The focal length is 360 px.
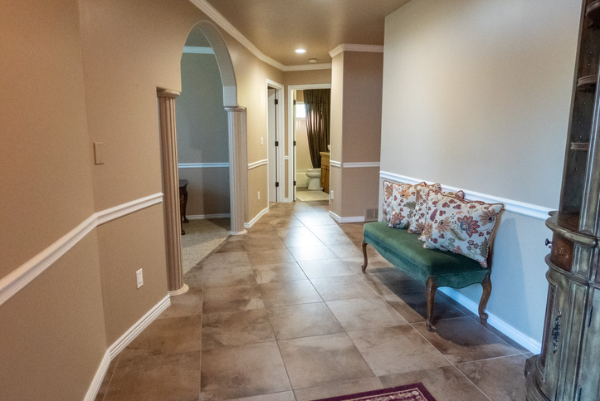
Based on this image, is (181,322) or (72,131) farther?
(181,322)

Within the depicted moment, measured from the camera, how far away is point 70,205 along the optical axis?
1.58m

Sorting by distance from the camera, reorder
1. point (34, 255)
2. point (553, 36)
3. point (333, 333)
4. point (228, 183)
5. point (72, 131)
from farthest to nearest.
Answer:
point (228, 183) → point (333, 333) → point (553, 36) → point (72, 131) → point (34, 255)

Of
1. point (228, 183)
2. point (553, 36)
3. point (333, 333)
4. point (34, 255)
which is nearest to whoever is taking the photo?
point (34, 255)

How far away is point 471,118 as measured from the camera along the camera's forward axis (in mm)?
2608

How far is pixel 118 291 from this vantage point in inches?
85.8

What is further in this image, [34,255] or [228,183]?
[228,183]

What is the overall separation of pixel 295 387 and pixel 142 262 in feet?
4.26

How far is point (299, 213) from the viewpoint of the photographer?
19.7ft

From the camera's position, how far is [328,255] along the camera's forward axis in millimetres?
3944

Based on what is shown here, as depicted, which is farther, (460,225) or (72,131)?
(460,225)

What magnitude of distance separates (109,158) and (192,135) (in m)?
3.60

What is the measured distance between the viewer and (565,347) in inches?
60.1

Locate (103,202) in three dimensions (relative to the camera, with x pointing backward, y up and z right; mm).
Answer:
(-1973, -6, -1092)

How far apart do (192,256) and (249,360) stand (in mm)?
2041

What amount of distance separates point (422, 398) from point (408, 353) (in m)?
0.39

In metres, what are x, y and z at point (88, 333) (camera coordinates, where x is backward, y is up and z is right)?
(-1.79, -0.66, -1.06)

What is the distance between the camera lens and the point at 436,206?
2.64 metres

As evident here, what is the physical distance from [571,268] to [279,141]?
5.56 m

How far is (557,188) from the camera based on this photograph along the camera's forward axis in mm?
2022

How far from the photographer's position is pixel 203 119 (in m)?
5.43

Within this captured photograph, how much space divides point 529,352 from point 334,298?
51.9 inches

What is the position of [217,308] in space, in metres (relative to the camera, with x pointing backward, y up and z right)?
(-2.76, -0.82, -0.63)
